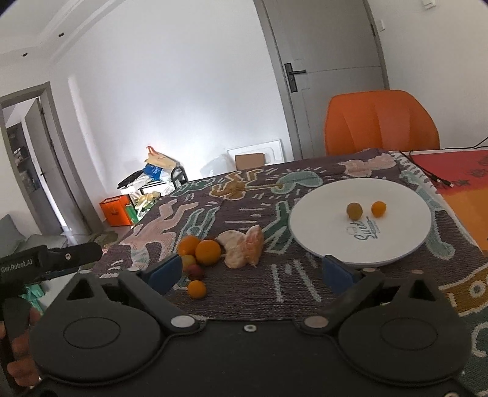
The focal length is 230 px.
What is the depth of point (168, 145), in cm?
200.2
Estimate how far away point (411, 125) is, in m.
0.68
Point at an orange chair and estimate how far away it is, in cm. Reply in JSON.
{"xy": [381, 122], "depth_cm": 74.3}
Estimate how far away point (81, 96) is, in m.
1.87
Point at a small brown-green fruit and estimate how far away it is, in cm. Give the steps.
Location: (354, 210)
Edge pixels: (351, 202), (357, 220)
Apparent size = sqrt((357 - 351)**2 + (220 - 202)**2) = 19 px
Real size ~ 2.8 cm
Depth = focal length * real size / apparent size = 230 * 2.8 / 19 = 33.9 cm
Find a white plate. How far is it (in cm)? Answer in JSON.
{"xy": [396, 241], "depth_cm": 24.7}
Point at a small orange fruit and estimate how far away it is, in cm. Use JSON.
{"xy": [378, 208], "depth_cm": 30.9}
